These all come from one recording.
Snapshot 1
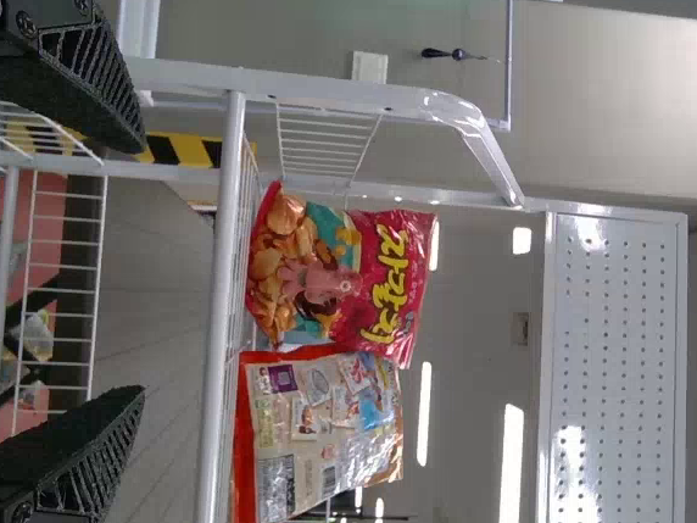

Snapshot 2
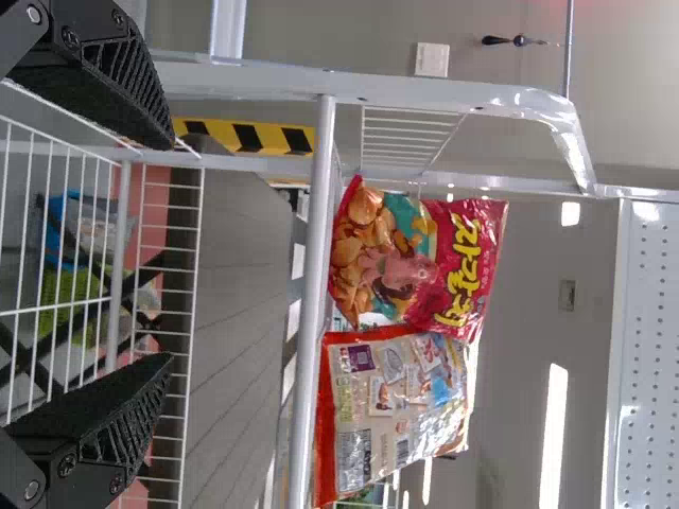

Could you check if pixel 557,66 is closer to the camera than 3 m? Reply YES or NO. YES.
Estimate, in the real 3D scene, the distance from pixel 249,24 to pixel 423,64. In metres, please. 0.67
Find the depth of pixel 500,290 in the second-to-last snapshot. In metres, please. 2.52
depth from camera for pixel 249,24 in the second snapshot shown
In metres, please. 1.56
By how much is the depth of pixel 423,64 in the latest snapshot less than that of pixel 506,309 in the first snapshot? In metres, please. 1.01
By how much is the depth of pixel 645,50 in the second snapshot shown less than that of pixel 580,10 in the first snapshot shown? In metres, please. 0.23
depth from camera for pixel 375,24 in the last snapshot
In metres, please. 1.53
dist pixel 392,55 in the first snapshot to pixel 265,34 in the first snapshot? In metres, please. 0.43
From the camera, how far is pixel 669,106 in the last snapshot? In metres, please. 1.45
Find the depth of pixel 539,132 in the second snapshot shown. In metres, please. 1.49
